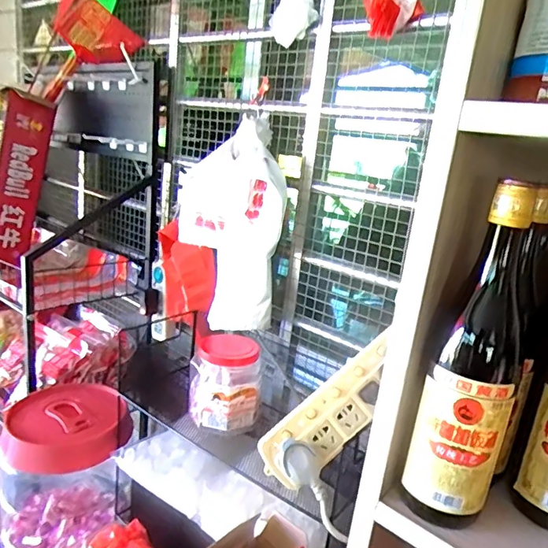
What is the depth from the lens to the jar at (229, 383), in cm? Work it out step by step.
Opposite edges: (225, 333), (225, 433)
Actual size parallel to the image plane ≈ 15.0 cm
Apparent size = 433 − 333 = 100 px
Focal length ≈ 470 px
Distance from the camera = focal length × actual size ÷ apparent size = 470 × 15.0 ÷ 100 = 70.5 cm
